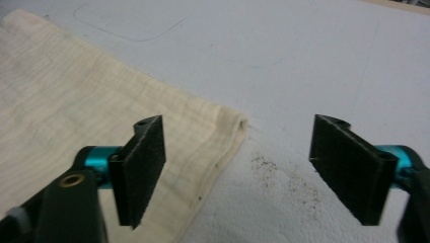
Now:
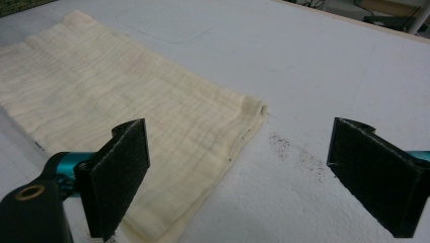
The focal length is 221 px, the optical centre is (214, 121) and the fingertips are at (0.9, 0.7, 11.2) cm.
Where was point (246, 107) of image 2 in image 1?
[221, 122]
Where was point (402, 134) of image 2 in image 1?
[415, 140]
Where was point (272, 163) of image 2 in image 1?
[254, 197]
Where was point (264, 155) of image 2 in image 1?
[244, 186]
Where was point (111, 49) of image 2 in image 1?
[60, 55]
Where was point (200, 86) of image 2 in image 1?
[165, 98]
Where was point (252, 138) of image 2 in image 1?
[229, 163]
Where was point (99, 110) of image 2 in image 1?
[40, 141]
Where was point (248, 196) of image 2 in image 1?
out of view
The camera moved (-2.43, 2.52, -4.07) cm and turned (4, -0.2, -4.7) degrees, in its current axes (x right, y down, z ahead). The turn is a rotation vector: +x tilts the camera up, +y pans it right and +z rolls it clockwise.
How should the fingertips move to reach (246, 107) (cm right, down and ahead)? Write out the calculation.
Same point in image 1: (221, 122)
Lens distortion: small
Without the rotation = (221, 122) rotated by (-4, 0.2, 4.7) degrees = (221, 138)
Parallax in y = 138 − 107 = 31 px
Pixels from centre = 138 − 121 = 17 px
Depth = (focal length × move down − pixels from centre × move ahead) / parallax = (221 × 2.52 − 17 × (-4.07)) / 31 = (556.92 − (-69.19)) / 31 = 626.11 / 31 = 20.2 cm
Right of the camera = (x − centre x) × depth / focal length = (246 − 214) × 20.2 / 221 = 2.9 cm
Down from the camera = (y − centre y) × depth / focal length = (107 − 121) × 20.2 / 221 = -1.3 cm
From the fingertips = (right, down, depth) − fingertips = (2.9, -1.3, 20.2) − (0.9, 0.7, 11.2) = (2.0, -2.0, 9.0) cm
Between the fingers? no
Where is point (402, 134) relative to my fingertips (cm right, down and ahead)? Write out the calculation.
Same point in image 1: (415, 140)
Lens distortion: small
Without the rotation = (415, 140) rotated by (-4, 0.2, 4.7) degrees = (416, 172)
Parallax in y = 172 − 134 = 38 px
Pixels from centre = 172 − 121 = 51 px
Depth = (focal length × move down − pixels from centre × move ahead) / parallax = (221 × 2.52 − 51 × (-4.07)) / 38 = (556.92 − (-207.57)) / 38 = 764.49 / 38 = 20.1 cm
Right of the camera = (x − centre x) × depth / focal length = (402 − 214) × 20.1 / 221 = 17.1 cm
Down from the camera = (y − centre y) × depth / focal length = (134 − 121) × 20.1 / 221 = 1.2 cm
From the fingertips = (right, down, depth) − fingertips = (17.1, 1.2, 20.1) − (0.9, 0.7, 11.2) = (16.2, 0.5, 8.9) cm
Between the fingers? no
